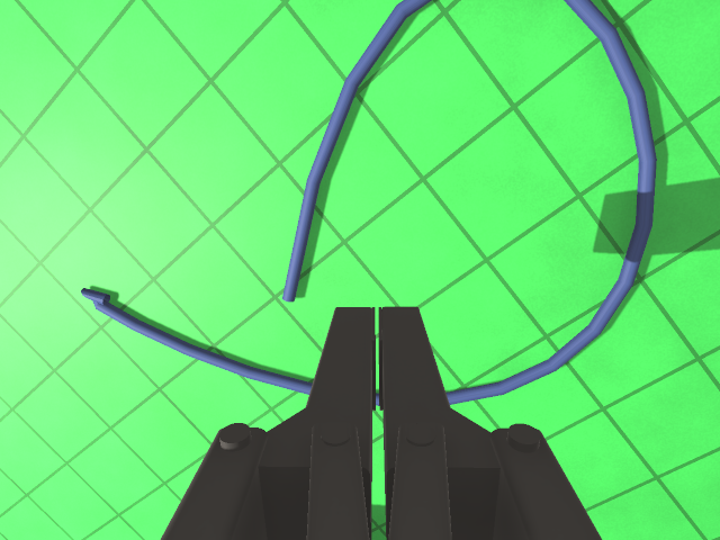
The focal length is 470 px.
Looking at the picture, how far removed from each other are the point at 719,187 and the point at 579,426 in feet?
0.338

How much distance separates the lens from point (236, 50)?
0.559ft

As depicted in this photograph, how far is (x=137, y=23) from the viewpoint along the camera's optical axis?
0.568ft

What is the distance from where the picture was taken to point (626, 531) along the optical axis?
203 millimetres

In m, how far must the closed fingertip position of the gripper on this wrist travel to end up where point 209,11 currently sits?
0.133

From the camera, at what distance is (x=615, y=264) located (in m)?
0.171

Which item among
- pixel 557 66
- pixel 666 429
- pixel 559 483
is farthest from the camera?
pixel 666 429

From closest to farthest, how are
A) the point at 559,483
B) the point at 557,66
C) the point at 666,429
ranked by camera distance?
the point at 559,483
the point at 557,66
the point at 666,429

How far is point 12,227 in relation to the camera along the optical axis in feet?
0.684

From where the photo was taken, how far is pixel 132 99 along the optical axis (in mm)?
182

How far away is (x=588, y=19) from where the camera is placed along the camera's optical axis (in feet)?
0.479

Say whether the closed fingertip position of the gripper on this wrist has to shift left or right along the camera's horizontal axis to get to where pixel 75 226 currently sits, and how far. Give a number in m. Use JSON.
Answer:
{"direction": "left", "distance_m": 0.127}

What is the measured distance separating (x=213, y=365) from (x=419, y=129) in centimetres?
13.2

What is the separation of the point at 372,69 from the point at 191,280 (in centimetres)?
11.4

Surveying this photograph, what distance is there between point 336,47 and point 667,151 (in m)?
0.118

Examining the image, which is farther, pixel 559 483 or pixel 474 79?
pixel 474 79

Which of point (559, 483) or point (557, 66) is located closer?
point (559, 483)

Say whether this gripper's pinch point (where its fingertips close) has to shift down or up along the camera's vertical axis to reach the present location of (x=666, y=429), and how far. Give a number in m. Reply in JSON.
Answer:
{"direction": "down", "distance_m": 0.045}

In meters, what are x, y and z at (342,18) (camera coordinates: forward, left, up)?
(0.162, 0.006, 0.087)

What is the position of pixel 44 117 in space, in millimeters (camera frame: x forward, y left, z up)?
(190, 128, 62)

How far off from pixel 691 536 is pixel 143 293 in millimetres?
257

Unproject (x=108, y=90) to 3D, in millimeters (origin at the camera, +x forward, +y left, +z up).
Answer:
(183, 98, 70)

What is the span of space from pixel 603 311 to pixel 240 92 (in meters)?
0.157

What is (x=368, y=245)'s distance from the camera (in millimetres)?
184

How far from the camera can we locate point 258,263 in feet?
0.637

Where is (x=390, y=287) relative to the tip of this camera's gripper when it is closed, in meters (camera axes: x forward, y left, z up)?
(0.067, -0.008, 0.011)
